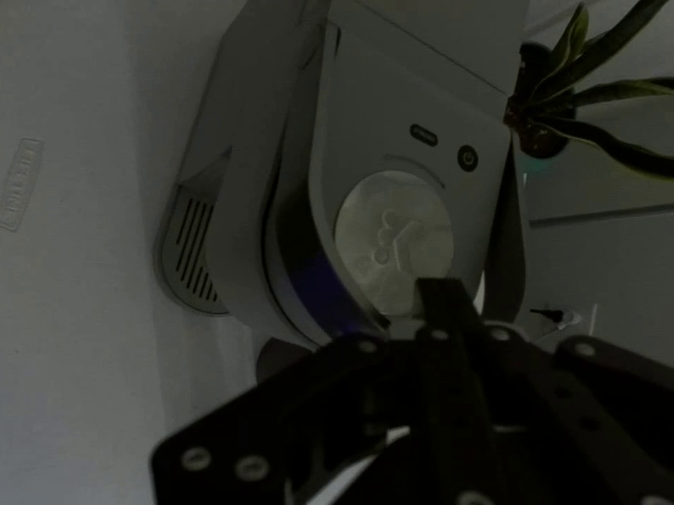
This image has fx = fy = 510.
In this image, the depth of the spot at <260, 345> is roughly 20in.
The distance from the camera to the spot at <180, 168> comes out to 19in.
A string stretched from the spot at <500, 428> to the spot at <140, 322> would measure 16in.
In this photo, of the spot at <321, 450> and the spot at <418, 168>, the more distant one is the spot at <418, 168>.
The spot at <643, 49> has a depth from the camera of 35in.
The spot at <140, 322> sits 18in from the camera.
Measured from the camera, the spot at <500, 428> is 4in away.
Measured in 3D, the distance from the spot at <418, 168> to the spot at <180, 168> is 12in.
